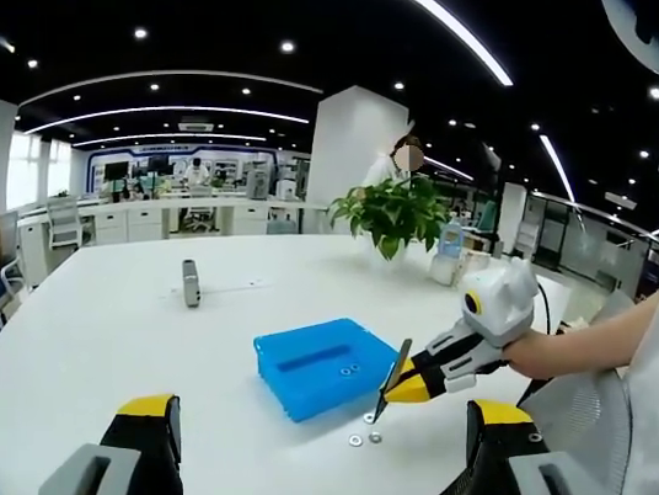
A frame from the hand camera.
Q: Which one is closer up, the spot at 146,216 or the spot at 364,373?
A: The spot at 364,373 is closest.
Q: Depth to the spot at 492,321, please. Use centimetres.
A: 20.3 cm.
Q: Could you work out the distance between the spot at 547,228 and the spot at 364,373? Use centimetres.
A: Approximately 580.4 cm.
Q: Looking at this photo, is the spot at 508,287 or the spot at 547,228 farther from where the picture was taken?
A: The farther one is the spot at 547,228.
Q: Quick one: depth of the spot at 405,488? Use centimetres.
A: Roughly 16.2 cm.
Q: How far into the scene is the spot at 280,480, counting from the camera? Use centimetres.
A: Around 16.6 cm.
